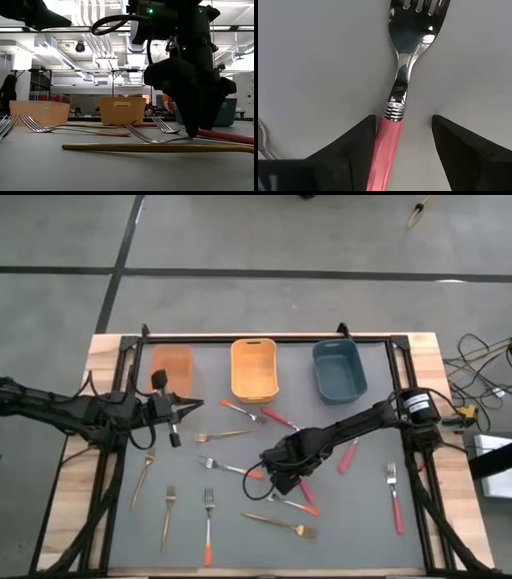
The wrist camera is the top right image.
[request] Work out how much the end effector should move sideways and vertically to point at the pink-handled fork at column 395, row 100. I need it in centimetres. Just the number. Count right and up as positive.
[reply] [-0.9, 2.1]
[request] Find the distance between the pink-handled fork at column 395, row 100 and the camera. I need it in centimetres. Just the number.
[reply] 9.2
